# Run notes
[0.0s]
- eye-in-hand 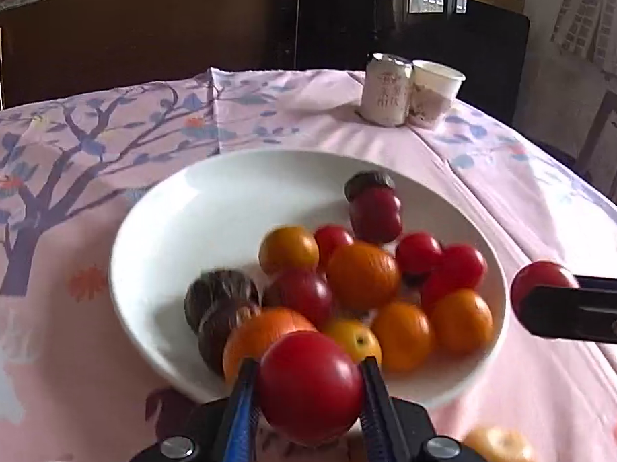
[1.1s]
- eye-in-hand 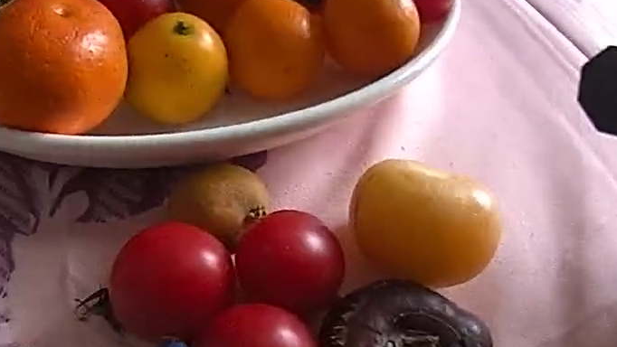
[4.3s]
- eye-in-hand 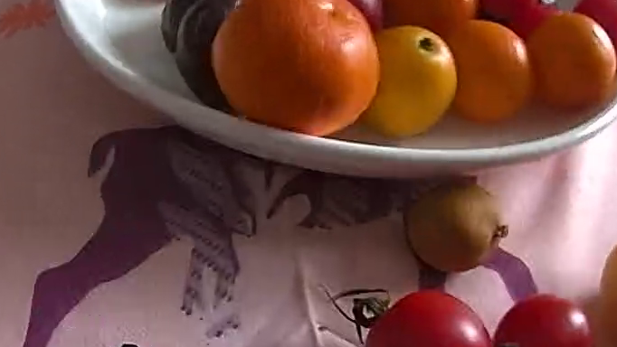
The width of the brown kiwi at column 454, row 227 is 3cm.
